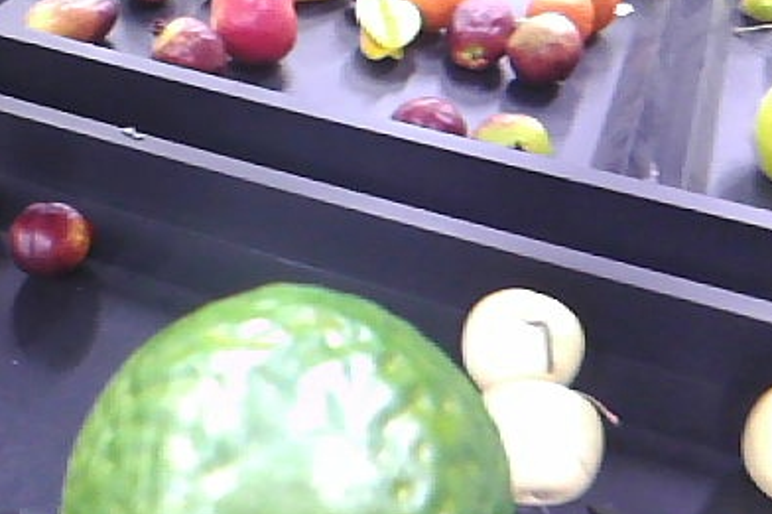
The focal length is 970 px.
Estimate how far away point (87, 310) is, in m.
0.767
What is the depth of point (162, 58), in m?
0.968
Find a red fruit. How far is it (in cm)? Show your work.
Position in the image: (253, 4)
Edges: (211, 16), (296, 16)
Apparent size = 296 - 211 = 85 px
Actual size ≈ 8.9 cm
Depth = focal length * actual size / apparent size = 970 * 8.9 / 85 = 101.6 cm
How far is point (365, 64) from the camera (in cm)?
109.2
